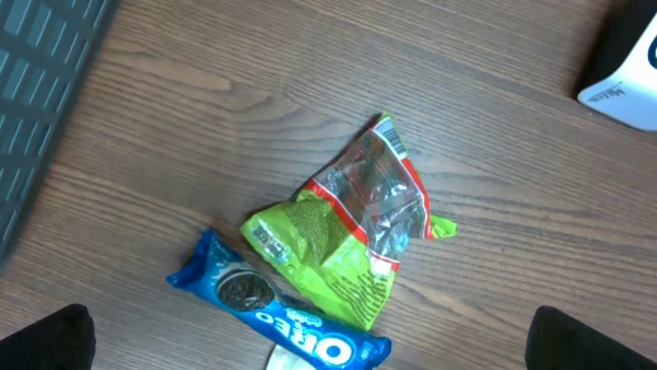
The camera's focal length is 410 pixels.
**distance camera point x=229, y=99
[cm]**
about 37.1 cm

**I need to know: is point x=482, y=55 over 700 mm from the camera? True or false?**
false

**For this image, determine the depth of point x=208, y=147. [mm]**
about 369 mm

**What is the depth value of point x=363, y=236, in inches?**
about 13.3 in

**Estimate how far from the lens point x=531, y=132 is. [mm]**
about 405 mm

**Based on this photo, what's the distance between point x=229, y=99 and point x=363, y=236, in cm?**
about 17.2 cm

